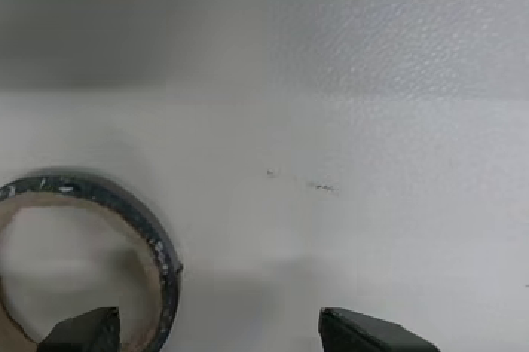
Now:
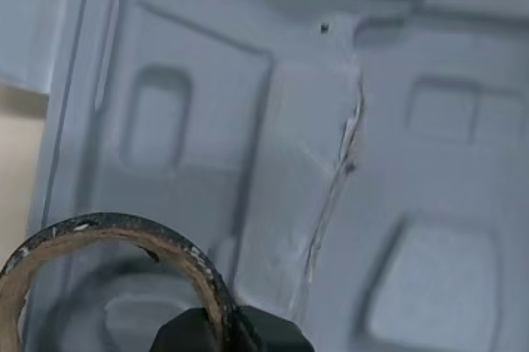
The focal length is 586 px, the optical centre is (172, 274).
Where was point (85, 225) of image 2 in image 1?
moved
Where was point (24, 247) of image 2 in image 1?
moved
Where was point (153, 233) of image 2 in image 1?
moved
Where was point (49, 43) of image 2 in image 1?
out of view
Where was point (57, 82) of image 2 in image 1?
out of view
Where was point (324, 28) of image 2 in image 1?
out of view
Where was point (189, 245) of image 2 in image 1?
moved
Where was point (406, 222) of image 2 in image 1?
out of view
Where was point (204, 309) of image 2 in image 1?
on the gripper
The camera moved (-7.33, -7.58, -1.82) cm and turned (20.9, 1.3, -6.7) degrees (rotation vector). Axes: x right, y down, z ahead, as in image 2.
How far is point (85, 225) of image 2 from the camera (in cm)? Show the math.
Match in image 1: it moved, so can't triangulate
Estimated depth ≈ 9.8 cm
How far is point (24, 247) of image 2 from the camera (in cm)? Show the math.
Match in image 1: it moved, so can't triangulate
Estimated depth ≈ 9.9 cm
